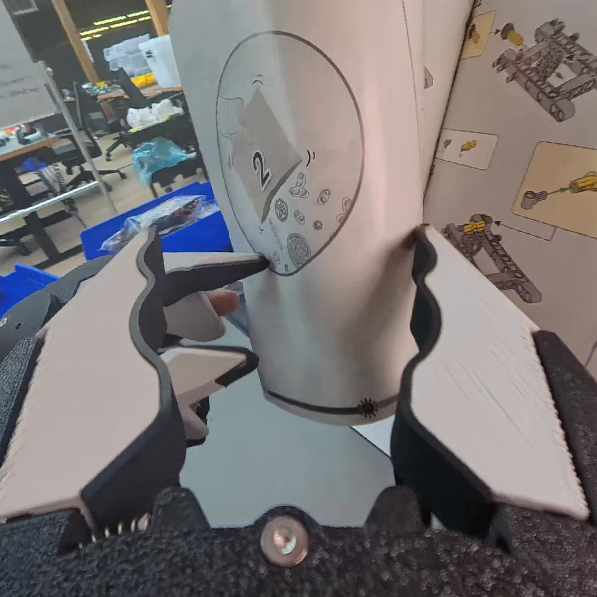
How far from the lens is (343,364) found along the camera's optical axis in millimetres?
154

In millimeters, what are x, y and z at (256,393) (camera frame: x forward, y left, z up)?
(472, 47, -102)

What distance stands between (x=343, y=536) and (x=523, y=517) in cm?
2.6

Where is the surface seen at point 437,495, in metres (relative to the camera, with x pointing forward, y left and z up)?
(0.070, -0.022, -0.031)

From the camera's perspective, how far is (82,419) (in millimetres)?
72

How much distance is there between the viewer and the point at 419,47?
12.9 centimetres

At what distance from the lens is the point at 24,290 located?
2.299 ft

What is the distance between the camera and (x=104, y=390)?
76mm

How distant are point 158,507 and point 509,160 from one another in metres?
0.20

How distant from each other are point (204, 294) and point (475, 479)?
152 mm

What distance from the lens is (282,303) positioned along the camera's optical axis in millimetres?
158

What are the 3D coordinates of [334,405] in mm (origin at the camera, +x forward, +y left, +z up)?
(162, -13, -39)

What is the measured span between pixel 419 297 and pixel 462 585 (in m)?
0.06

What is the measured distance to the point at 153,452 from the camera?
69 millimetres

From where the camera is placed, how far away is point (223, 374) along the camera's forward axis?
143mm

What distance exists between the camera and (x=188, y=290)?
0.17 metres
